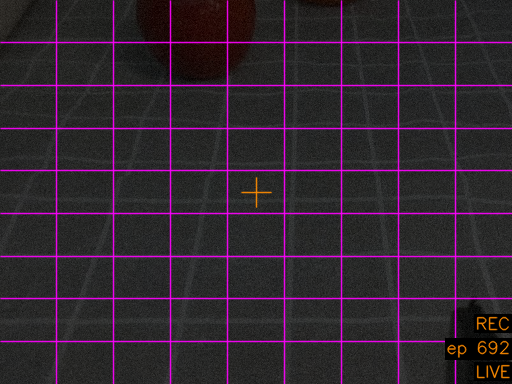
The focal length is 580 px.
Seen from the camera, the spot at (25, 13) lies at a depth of 54.8cm.
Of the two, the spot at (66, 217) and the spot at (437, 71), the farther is the spot at (437, 71).
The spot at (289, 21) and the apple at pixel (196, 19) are 13.8cm apart.
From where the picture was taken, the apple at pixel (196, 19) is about 39.3cm away.
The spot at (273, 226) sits 32.0cm from the camera.
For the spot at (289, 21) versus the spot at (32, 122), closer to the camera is the spot at (32, 122).
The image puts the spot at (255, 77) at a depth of 44.1cm.
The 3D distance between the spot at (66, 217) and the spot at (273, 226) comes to 11.5cm.
